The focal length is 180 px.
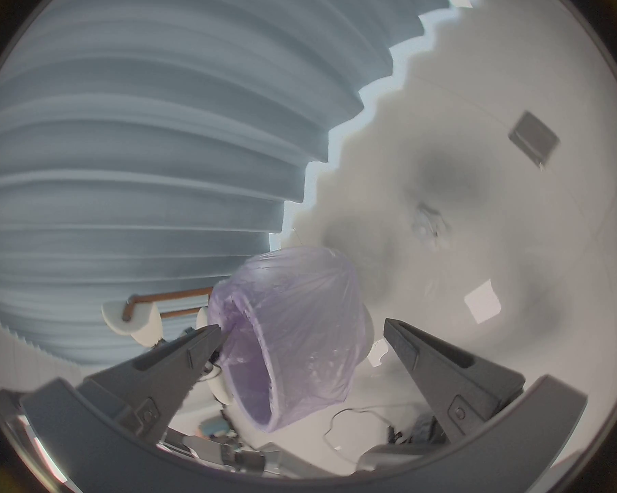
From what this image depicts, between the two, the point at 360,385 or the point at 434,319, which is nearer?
the point at 434,319

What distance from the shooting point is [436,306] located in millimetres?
392

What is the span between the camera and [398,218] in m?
0.480

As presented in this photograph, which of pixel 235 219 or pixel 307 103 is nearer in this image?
pixel 307 103

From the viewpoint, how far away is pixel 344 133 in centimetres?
59.1

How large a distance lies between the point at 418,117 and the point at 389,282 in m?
0.499

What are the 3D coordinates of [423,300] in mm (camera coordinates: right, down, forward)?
(314, 149, 421)

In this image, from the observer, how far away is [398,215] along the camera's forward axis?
480 mm

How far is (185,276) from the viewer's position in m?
0.789

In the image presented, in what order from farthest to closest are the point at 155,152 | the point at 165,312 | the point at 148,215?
the point at 165,312
the point at 148,215
the point at 155,152

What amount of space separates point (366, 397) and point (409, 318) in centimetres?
36.5

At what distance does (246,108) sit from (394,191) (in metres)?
0.481

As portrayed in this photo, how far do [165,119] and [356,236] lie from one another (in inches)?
27.16

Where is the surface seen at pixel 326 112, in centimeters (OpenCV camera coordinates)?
(6.6, -47.6, 53.2)

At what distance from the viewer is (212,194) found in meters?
0.610

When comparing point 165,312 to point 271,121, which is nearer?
point 271,121

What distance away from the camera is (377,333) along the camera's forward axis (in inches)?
20.95

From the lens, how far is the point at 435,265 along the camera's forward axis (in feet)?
1.311

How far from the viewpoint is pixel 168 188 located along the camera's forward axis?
19.52 inches

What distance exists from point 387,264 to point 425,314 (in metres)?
0.180

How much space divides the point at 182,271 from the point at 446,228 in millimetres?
1078

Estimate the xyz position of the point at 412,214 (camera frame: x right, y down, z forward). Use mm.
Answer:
(293, -89, 450)

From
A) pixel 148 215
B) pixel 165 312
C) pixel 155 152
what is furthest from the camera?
pixel 165 312
